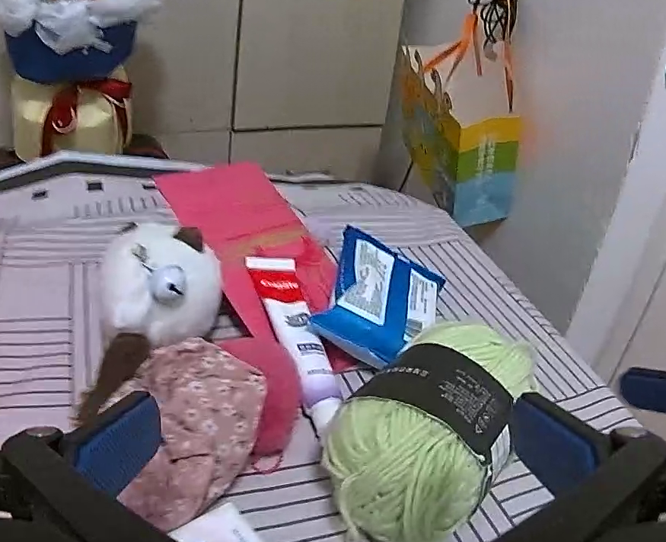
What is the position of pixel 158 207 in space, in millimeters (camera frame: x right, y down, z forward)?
(-149, -54, 468)

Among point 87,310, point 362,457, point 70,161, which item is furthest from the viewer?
point 70,161

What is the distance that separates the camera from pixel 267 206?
15.95 inches

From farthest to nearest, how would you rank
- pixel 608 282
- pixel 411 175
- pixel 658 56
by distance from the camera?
1. pixel 411 175
2. pixel 608 282
3. pixel 658 56

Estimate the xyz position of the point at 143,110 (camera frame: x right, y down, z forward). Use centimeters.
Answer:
(-35.5, -30.1, 99.5)

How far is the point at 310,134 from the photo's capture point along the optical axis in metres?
1.176

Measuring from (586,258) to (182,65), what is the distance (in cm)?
76.7

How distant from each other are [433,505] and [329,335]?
0.447 ft

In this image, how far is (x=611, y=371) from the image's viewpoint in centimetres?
84.3

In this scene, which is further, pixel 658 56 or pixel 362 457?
pixel 658 56

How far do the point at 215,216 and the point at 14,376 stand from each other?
16.8cm

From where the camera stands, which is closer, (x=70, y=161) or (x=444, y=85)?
(x=70, y=161)

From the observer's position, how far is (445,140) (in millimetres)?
800

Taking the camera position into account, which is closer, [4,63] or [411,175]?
[4,63]

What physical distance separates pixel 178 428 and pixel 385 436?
0.274 feet

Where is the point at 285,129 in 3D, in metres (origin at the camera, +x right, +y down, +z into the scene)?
(-0.098, -0.291, 1.143)

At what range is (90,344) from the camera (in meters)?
0.318

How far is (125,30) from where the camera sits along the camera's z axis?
707 mm

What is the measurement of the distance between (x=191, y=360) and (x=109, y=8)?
59.8cm

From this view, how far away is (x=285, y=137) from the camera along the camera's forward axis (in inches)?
45.44

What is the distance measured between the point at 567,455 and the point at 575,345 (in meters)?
0.750

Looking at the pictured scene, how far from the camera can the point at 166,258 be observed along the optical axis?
0.295 m

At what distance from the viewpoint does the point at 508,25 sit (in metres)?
0.795
